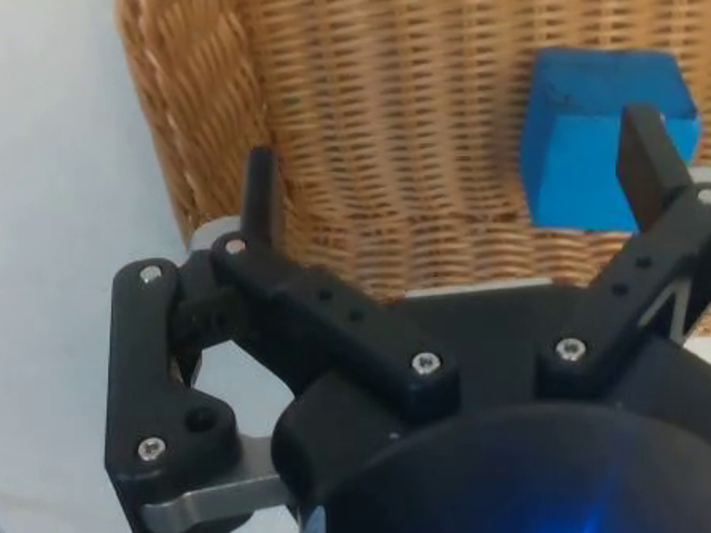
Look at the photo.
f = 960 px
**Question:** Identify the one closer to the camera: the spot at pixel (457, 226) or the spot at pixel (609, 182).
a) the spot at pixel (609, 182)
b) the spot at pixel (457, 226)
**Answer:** a) the spot at pixel (609, 182)

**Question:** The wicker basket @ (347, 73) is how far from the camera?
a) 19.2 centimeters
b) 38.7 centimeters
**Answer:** b) 38.7 centimeters

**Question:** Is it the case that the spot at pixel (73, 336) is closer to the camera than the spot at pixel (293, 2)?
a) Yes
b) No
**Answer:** b) No

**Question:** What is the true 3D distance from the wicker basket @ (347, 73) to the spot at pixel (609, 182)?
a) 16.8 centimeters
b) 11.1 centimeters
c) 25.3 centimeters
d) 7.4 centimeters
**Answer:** b) 11.1 centimeters

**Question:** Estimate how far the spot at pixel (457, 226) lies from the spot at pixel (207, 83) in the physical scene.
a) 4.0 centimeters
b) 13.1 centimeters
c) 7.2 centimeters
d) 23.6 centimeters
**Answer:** b) 13.1 centimeters

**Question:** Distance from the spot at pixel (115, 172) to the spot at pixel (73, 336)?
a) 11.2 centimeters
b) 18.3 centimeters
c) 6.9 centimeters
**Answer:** a) 11.2 centimeters

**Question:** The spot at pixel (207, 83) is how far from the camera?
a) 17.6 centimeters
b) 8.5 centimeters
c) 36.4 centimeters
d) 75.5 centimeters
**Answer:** c) 36.4 centimeters

